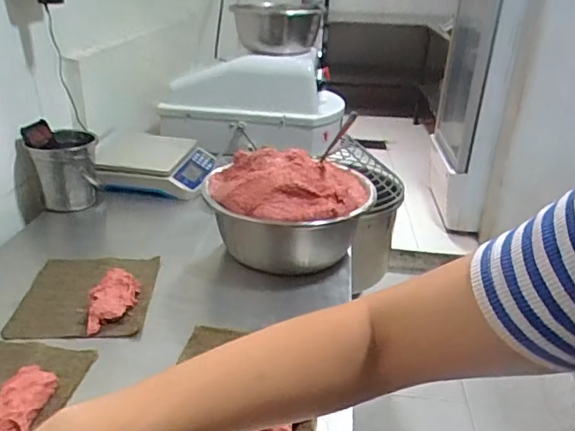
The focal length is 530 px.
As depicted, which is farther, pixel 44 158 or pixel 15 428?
pixel 44 158

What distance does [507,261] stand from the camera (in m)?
0.28

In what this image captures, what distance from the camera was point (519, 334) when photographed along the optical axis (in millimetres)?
270

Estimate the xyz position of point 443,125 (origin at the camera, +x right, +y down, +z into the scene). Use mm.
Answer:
(835, -483, 2831)

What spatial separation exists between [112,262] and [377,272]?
101.5 centimetres

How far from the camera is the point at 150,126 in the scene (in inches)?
61.48

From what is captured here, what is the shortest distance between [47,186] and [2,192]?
3.15 inches

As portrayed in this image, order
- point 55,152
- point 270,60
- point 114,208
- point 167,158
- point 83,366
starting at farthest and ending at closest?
point 270,60 > point 167,158 > point 114,208 > point 55,152 > point 83,366

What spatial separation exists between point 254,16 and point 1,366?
1.09 metres

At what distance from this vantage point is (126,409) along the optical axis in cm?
31.7

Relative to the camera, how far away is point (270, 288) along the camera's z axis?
830mm

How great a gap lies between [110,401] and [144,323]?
419 millimetres

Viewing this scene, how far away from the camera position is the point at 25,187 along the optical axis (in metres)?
1.02

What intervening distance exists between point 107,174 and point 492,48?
1.62 meters

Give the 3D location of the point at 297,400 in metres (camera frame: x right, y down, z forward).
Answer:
(0.006, 0.120, 0.339)

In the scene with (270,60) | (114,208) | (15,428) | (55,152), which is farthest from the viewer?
(270,60)

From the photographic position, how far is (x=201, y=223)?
1.05 m

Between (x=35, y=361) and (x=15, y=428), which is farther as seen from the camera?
(x=35, y=361)

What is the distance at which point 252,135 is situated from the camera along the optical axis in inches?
59.67

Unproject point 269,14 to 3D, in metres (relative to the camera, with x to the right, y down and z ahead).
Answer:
(-0.047, -0.521, 1.372)

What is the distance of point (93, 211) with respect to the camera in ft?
3.55

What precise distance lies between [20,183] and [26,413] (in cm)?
57.1

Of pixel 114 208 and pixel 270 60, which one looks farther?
pixel 270 60
